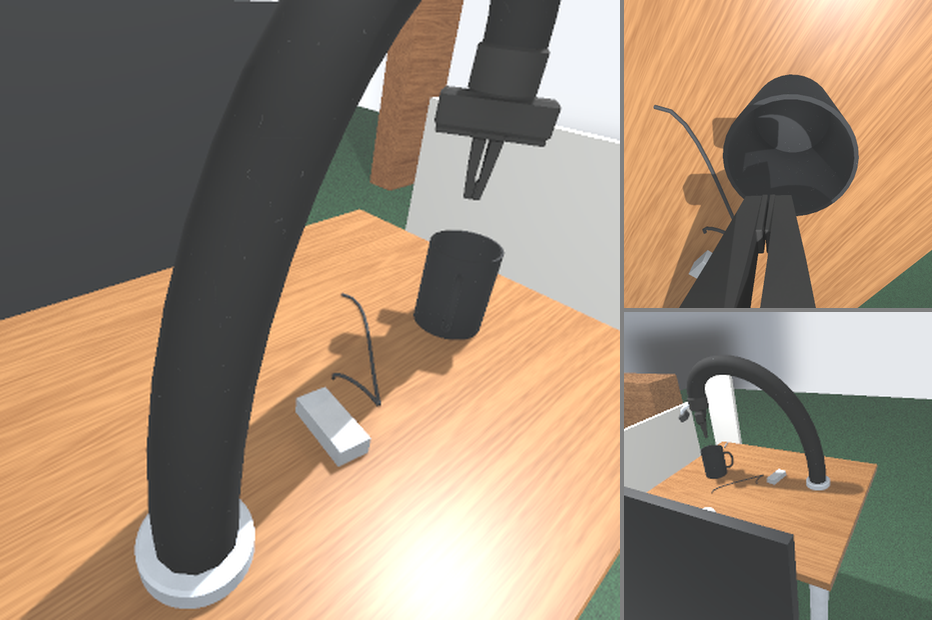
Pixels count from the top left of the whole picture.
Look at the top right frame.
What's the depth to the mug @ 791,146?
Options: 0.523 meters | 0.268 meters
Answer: 0.268 meters
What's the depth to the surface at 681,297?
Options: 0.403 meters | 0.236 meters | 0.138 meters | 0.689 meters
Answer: 0.403 meters
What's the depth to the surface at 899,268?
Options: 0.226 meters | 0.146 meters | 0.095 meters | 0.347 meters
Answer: 0.347 meters
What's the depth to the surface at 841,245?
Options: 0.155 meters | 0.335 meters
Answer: 0.335 meters
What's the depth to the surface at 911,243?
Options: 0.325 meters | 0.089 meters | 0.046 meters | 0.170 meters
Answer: 0.325 meters
